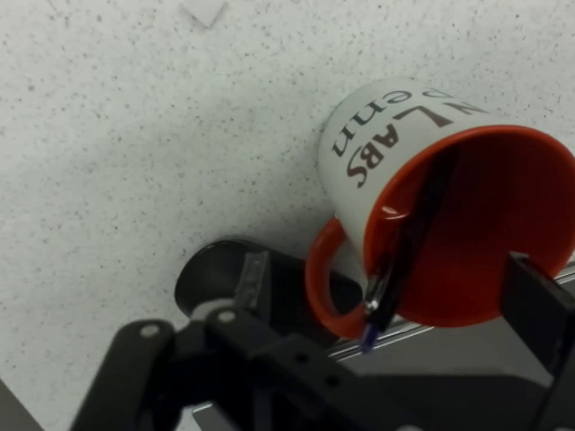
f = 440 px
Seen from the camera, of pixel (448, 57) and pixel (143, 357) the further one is pixel (448, 57).
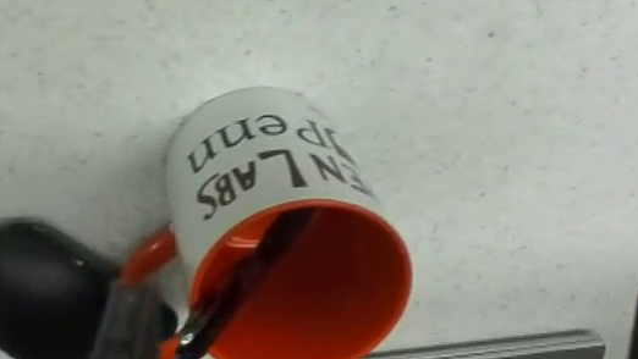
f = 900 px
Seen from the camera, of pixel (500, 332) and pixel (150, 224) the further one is pixel (500, 332).
